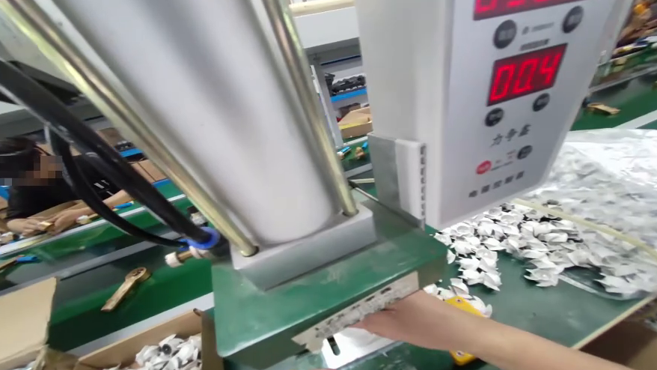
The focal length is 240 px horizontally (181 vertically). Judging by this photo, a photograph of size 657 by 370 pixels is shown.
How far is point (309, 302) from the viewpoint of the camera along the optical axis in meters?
0.107

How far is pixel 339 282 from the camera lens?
114 mm

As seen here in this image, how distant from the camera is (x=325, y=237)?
11.7 cm

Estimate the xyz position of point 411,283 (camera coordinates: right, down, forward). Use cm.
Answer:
(4.3, 6.9, 12.4)

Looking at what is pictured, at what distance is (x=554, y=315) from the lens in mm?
318

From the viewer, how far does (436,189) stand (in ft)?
0.392

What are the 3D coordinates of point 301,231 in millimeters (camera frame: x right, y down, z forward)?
(-14, 32, 118)

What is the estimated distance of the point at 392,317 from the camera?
19.6cm

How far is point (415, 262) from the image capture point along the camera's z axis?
0.118 metres

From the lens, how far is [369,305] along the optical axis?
11.7 centimetres

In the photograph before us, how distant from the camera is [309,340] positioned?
4.17 inches
